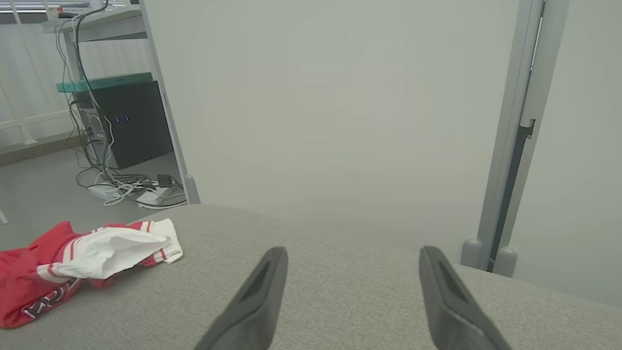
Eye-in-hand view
The distance from the camera to the garment near (x=62, y=269) comes out to 370 mm.
Measured from the camera, the farther of the surface at (x=78, y=265) and the surface at (x=39, y=194) is the surface at (x=39, y=194).
In camera coordinates, the surface at (x=75, y=100) has a depth of 2078 mm.
distance from the garment near (x=62, y=269) to the surface at (x=75, y=100) is roughly 2084 mm
The segment joining the surface at (x=394, y=101) and the surface at (x=78, y=265) has a length of 593 mm.
The z-distance from the camera to the surface at (x=28, y=178) is 2220 mm.
The surface at (x=394, y=101) and the surface at (x=255, y=158) differ in depth, and the closer of them is the surface at (x=394, y=101).
